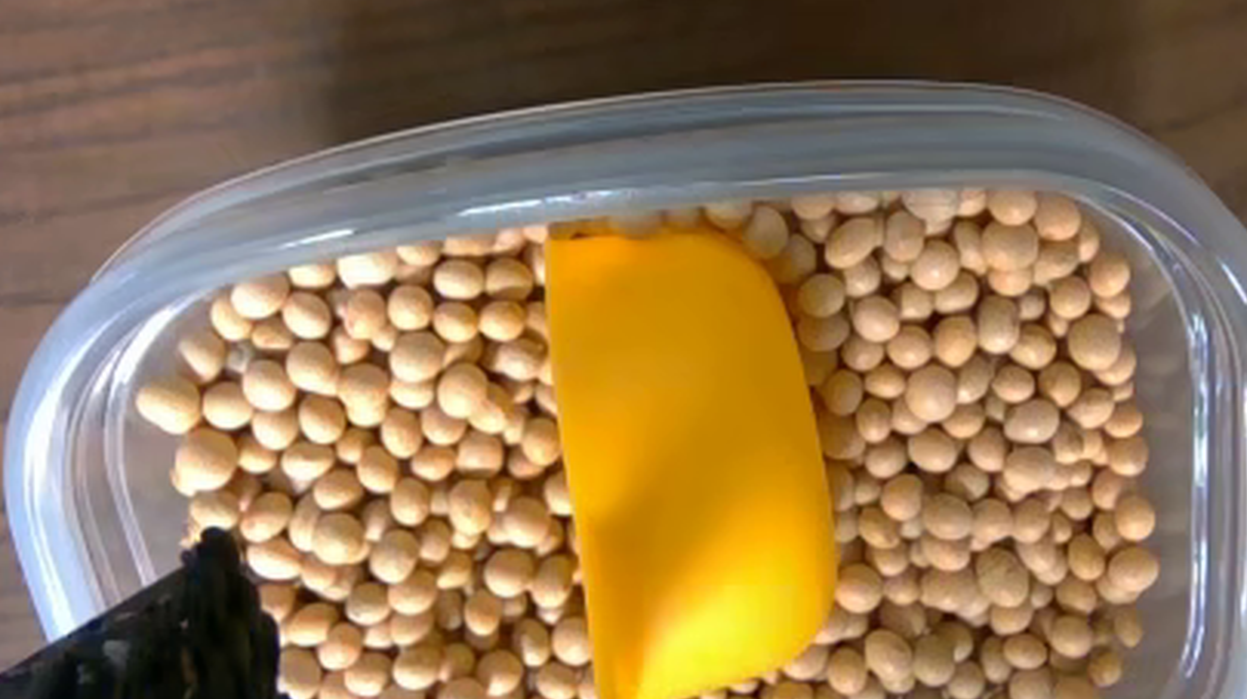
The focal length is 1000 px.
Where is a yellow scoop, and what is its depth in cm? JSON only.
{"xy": [685, 401], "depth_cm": 12.6}
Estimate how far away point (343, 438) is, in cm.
14.1
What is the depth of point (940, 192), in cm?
12.9
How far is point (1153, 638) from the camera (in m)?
0.150
